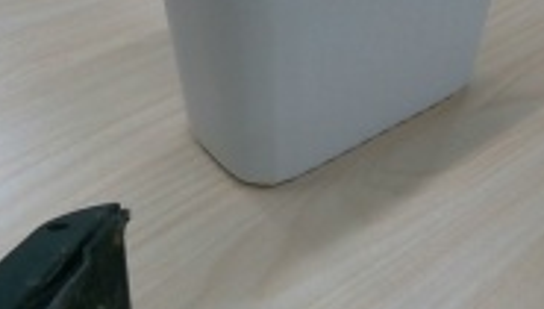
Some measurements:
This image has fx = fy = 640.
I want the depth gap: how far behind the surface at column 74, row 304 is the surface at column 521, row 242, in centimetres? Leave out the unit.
17.4
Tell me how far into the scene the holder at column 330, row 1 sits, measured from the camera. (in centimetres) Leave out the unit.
22.8
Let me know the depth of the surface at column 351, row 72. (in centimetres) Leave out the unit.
25.9
